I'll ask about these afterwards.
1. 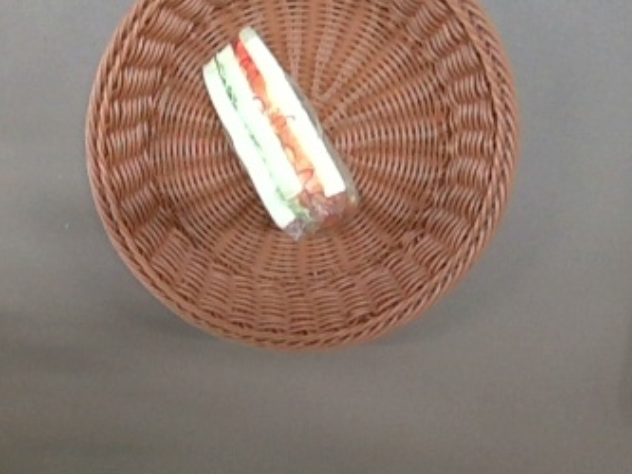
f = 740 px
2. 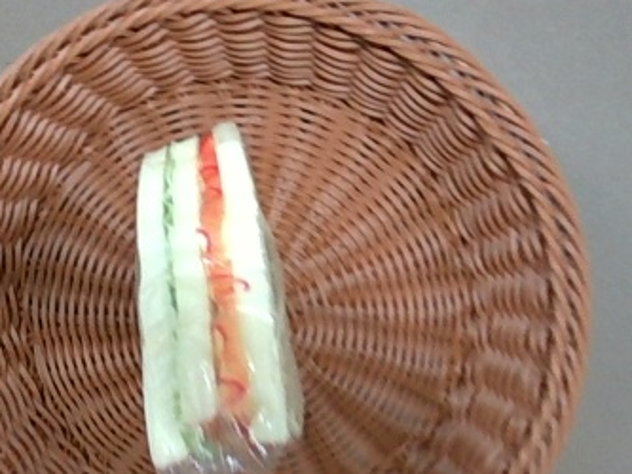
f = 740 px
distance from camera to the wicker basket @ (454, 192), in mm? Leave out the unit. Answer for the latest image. 349
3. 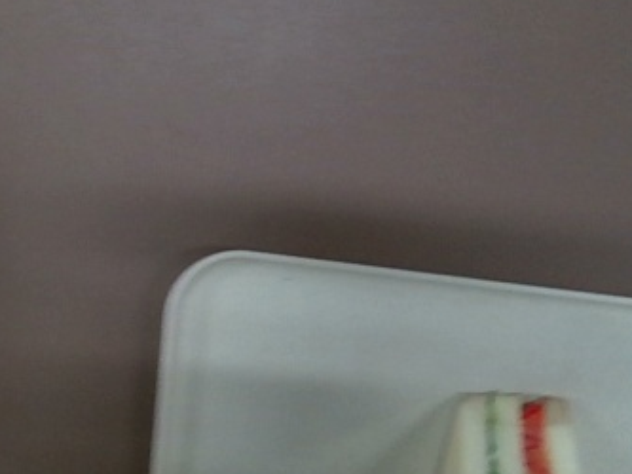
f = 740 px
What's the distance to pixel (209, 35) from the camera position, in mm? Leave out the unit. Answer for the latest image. 319
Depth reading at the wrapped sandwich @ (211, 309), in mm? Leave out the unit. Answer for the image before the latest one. 255
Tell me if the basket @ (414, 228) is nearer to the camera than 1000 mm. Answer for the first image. yes
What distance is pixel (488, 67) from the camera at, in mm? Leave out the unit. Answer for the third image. 326
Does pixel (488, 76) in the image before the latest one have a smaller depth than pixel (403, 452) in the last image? yes
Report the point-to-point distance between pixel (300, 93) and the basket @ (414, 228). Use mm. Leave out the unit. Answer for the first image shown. 150
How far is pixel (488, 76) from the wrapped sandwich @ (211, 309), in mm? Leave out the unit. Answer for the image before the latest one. 146
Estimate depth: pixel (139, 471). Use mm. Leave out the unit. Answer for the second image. 356
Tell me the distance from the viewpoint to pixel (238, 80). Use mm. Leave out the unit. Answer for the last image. 323
